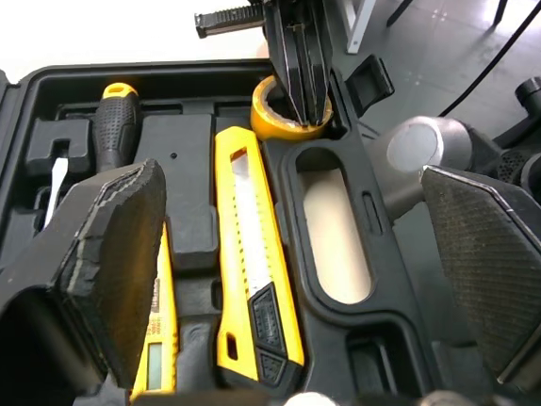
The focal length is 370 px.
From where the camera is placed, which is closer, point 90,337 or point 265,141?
point 90,337

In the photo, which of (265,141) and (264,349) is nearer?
(264,349)

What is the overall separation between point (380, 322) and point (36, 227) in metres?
0.175

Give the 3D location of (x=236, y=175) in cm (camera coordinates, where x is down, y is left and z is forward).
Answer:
(-1.6, 2.0, 21.3)

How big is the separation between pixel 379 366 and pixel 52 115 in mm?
239

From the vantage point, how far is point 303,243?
0.189 metres

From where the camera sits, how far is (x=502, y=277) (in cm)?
6.8

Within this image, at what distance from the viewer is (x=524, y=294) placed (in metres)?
0.063

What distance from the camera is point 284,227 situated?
198 mm

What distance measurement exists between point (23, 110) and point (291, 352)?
0.207 m

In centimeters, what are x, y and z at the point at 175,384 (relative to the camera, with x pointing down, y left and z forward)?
(7.5, 3.9, 15.2)

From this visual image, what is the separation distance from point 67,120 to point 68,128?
0.66 inches

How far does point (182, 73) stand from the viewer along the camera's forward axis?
0.234 m

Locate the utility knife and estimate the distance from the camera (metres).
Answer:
[252, 253], 0.186 metres

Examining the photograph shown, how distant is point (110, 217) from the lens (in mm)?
64

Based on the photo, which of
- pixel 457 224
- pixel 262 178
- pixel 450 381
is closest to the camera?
pixel 457 224

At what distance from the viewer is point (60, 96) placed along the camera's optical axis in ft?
0.767

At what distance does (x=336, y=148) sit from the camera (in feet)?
0.719
